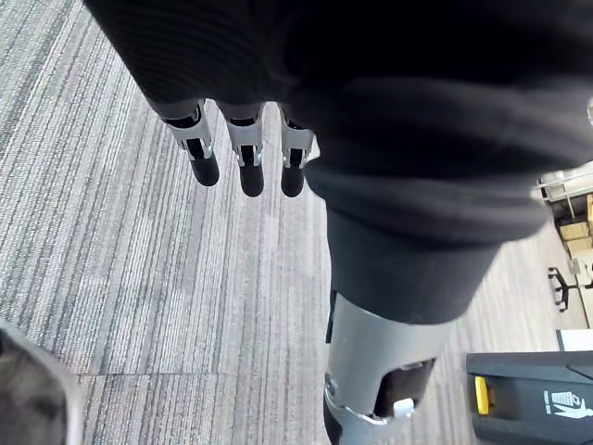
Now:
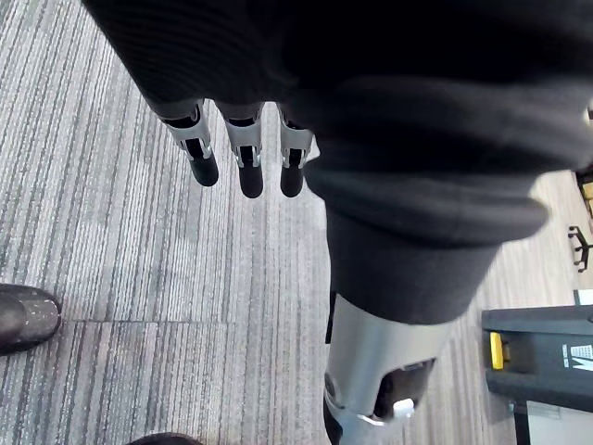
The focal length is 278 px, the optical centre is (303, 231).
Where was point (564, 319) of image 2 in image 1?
[545, 365]
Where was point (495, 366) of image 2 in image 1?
[480, 411]
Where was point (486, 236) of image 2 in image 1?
on the gripper
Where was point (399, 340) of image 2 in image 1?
on the gripper
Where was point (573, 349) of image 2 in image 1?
[553, 395]
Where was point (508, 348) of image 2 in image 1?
[492, 392]
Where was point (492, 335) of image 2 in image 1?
[477, 379]
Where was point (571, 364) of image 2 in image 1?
[552, 411]
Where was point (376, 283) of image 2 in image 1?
on the gripper
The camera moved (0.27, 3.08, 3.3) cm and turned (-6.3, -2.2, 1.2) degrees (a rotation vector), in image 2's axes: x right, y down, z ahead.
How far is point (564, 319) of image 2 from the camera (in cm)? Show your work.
Match in image 1: (545, 365)
Lens distortion: small
Without the rotation = (545, 365) rotated by (6.3, 2.2, -1.2) degrees = (555, 328)
Parallax in x = 555 - 564 = -9 px, too small to triangulate
Depth by eye ≈ 83.3 cm
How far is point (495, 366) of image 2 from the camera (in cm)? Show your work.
Match in image 1: (480, 411)
Lens distortion: small
Without the rotation = (480, 411) rotated by (6.3, 2.2, -1.2) degrees = (487, 371)
Parallax in x = 487 - 495 = -8 px, too small to triangulate
Depth by eye ≈ 84.9 cm
